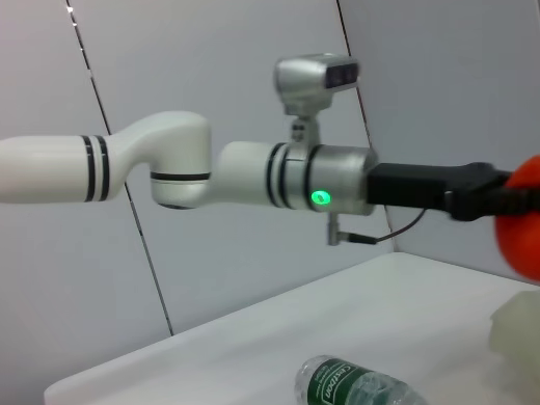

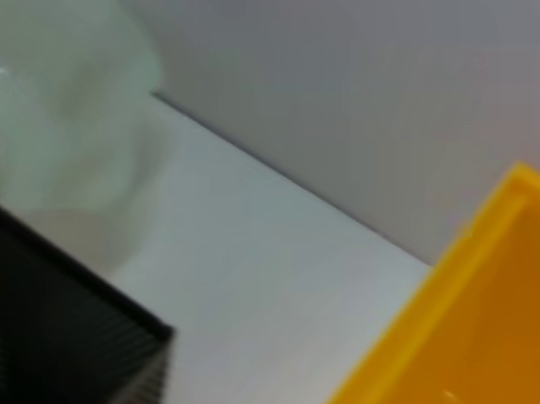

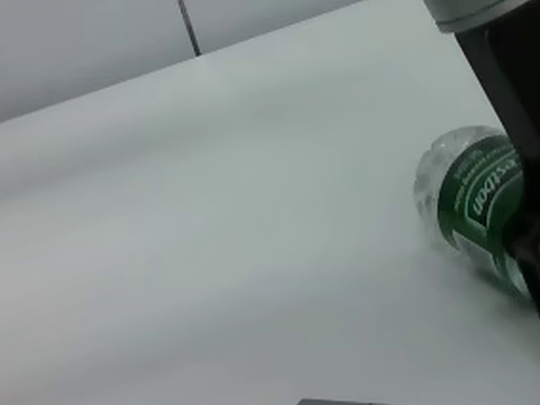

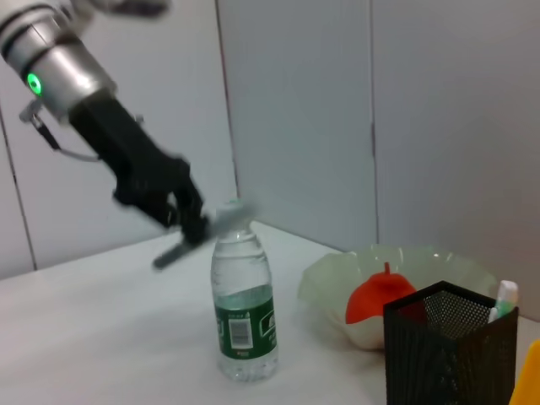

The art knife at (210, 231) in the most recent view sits 49.7 centimetres from the camera.
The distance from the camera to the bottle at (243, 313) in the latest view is 48.6 centimetres.
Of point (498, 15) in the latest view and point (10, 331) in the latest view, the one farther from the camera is point (10, 331) in the latest view.
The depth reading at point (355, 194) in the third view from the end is 43.0 centimetres.
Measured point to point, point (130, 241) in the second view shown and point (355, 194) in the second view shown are 10.8 centimetres apart.
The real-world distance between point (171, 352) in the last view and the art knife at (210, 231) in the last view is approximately 17.3 centimetres.
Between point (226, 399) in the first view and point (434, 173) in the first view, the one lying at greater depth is point (226, 399) in the first view.
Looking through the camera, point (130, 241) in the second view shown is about 40.4 centimetres away.
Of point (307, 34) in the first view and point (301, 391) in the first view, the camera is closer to point (301, 391) in the first view.
